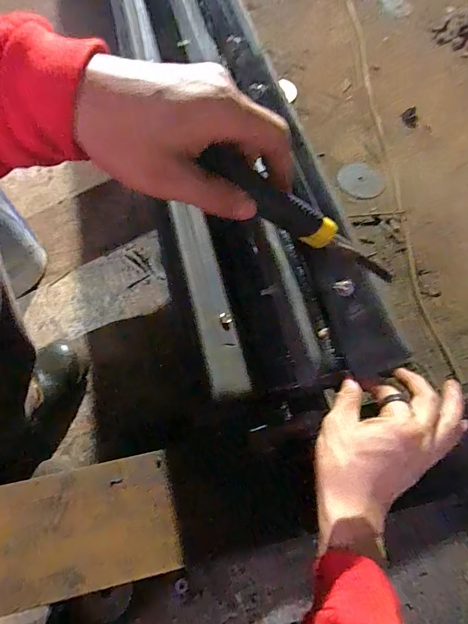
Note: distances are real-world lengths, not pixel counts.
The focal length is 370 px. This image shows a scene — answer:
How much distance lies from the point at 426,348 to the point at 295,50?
87.9 cm

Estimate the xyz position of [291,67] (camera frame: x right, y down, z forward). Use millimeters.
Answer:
(152, -648, 974)

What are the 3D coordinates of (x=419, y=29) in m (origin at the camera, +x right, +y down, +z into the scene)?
(0.529, -0.805, 1.046)

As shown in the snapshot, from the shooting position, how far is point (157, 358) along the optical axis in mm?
618

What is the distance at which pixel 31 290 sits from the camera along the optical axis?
662mm

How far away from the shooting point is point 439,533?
51.2 cm

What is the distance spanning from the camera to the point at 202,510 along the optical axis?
527 mm

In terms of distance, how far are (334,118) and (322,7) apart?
497 millimetres

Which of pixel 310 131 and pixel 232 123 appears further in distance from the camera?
pixel 310 131

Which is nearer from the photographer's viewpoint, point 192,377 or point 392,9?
point 192,377

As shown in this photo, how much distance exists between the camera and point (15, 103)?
181mm

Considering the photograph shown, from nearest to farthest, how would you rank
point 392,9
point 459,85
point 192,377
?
point 192,377 → point 459,85 → point 392,9

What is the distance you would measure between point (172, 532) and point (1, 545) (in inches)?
5.87

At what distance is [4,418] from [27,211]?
19.06 inches

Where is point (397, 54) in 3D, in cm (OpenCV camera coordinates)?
(44.4, -70.0, 99.9)

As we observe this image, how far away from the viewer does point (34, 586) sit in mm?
307

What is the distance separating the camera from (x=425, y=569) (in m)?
0.494

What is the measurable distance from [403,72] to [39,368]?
111.0cm

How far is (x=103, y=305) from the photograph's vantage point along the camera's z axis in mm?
652

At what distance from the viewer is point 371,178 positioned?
2.642 ft

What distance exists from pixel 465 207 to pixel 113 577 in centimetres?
87.5

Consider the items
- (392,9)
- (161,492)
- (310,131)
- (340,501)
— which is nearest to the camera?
(340,501)

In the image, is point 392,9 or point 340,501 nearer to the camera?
point 340,501
